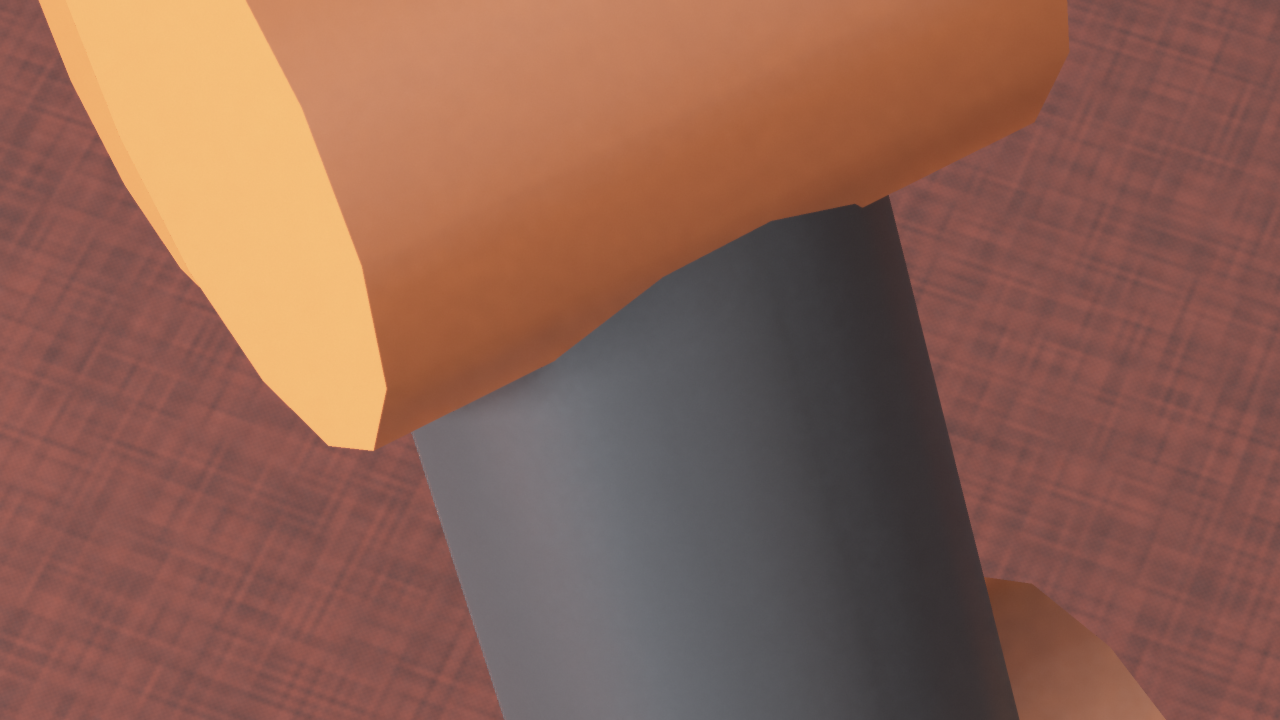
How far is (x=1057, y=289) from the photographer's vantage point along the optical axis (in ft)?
2.991

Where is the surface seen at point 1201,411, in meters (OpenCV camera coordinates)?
(0.114, 0.010, 0.895)

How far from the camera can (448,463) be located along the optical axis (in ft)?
1.831

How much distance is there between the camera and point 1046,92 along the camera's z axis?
547 millimetres

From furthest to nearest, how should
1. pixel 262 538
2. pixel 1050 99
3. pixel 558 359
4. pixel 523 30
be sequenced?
1. pixel 1050 99
2. pixel 262 538
3. pixel 558 359
4. pixel 523 30

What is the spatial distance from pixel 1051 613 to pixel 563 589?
0.305 feet

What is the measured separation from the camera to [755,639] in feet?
1.824

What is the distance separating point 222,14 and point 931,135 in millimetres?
92

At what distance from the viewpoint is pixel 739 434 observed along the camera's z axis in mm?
542

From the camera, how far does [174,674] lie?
0.858 metres

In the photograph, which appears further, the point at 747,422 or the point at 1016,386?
the point at 1016,386

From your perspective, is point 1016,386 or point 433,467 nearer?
point 433,467

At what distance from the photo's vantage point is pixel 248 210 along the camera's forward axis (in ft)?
1.736

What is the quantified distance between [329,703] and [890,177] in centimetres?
33.6

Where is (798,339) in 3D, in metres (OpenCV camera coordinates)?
(0.019, -0.003, 0.541)

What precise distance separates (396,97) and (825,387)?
8.0 centimetres

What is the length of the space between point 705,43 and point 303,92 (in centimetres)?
4.9

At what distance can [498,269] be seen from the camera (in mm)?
507

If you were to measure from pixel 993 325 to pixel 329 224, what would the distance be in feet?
1.381

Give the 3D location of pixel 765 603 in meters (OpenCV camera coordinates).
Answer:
(0.016, 0.031, 0.554)

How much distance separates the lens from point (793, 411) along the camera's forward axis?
545 millimetres

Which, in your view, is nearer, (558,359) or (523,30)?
(523,30)

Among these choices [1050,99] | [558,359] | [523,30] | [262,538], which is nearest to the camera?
[523,30]
